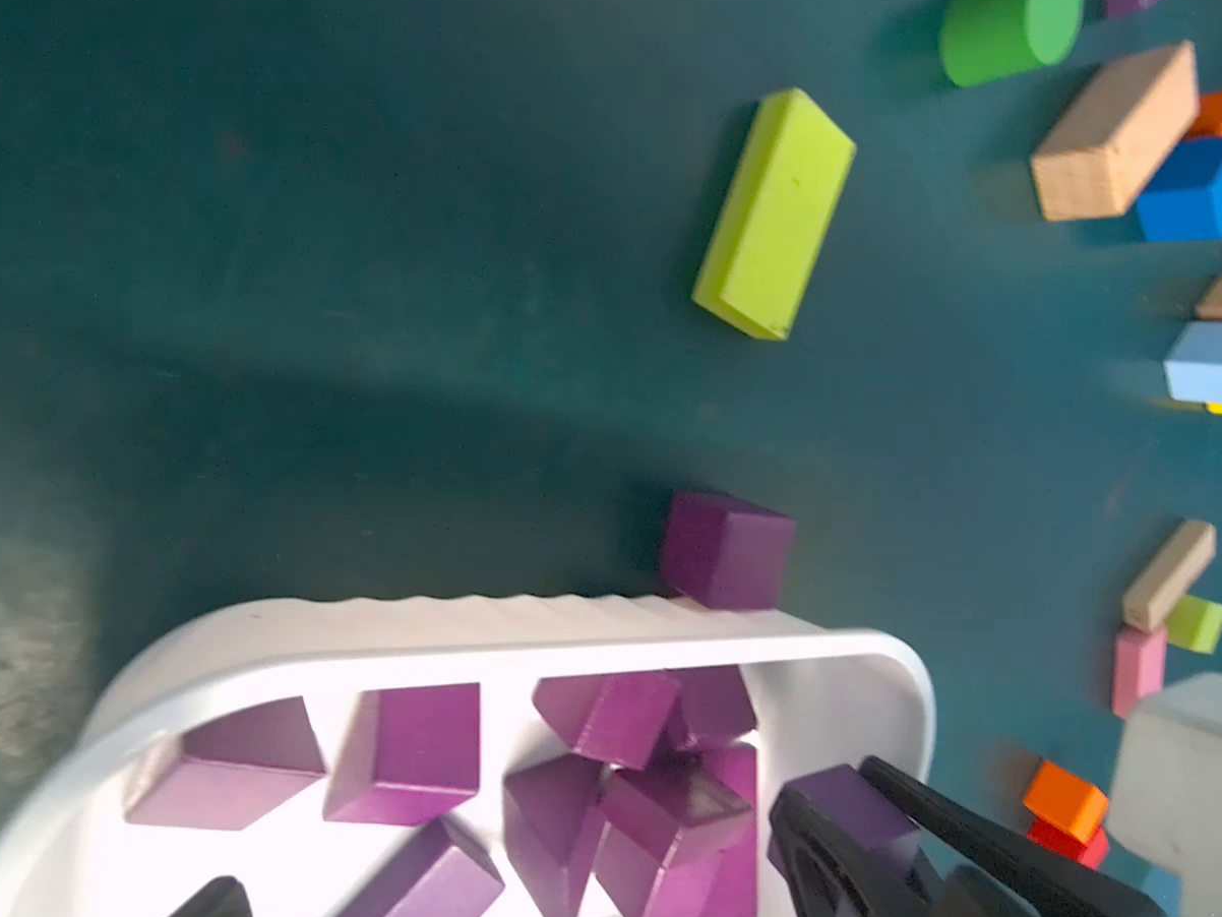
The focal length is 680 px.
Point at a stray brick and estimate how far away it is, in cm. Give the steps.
Location: (726, 549)
Endpoints: (663, 540), (785, 567)
Apparent size = √((785 - 663)² + (567 - 540)²) = 125 px
Actual size ≈ 3.9 cm
Distance from the camera = focal length × actual size / apparent size = 680 × 3.9 / 125 = 21.2 cm
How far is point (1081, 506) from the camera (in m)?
0.364
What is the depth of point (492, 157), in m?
0.172
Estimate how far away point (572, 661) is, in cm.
14.3
